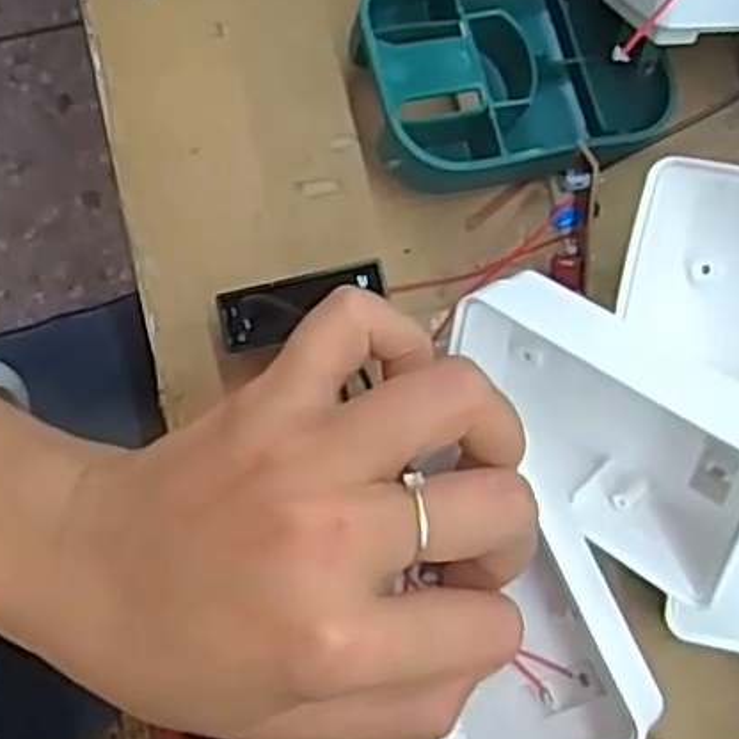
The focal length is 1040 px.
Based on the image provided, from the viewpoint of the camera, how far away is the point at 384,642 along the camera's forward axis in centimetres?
22.7

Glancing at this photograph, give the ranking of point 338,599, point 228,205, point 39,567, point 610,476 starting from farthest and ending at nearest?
point 228,205
point 610,476
point 39,567
point 338,599

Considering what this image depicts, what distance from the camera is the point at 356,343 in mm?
246

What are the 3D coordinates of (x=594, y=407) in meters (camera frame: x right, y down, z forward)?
(0.064, 0.011, 0.298)

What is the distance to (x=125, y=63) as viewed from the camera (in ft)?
1.083

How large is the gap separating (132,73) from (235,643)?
19.1cm

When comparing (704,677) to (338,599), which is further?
(704,677)

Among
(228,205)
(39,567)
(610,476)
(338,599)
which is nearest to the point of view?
(338,599)

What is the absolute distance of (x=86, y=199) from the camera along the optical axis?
3.605ft

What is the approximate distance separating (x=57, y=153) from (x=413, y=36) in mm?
892

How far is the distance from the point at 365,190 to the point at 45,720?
0.959 feet

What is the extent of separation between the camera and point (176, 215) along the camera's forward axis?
1.062ft

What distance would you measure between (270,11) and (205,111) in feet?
0.134

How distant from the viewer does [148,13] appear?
332mm

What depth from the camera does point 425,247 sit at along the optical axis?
12.81 inches

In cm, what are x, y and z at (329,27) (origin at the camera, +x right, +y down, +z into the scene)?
(-1.3, -11.2, 33.4)

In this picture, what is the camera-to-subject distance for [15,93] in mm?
1112

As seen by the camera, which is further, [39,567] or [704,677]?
[704,677]

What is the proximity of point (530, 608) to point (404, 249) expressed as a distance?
11.4 cm

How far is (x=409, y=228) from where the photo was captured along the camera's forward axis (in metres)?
0.326

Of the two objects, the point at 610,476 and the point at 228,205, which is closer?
the point at 610,476

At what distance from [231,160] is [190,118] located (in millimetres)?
19

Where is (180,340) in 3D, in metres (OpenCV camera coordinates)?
(-0.058, -0.009, 0.318)
